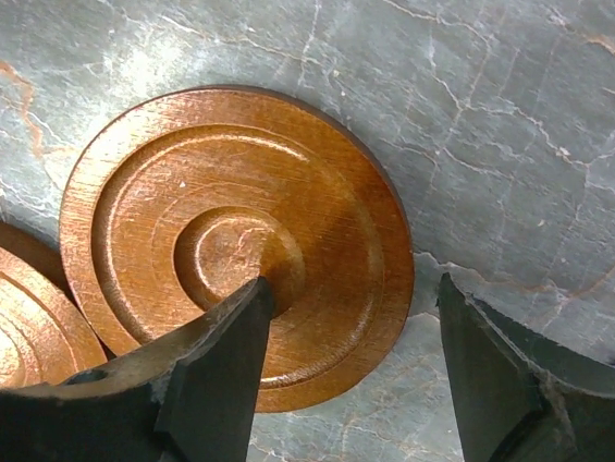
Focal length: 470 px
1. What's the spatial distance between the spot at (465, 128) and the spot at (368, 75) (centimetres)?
Around 3.1 cm, point to point.
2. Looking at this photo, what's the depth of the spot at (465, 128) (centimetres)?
Roughly 13.0 cm.
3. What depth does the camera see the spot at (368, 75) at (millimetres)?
Close to 129 mm.
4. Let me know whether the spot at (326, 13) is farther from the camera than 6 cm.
yes
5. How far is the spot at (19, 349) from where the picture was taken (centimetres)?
The camera is 18.1 cm from the spot at (19, 349).
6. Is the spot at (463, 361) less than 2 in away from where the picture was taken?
no
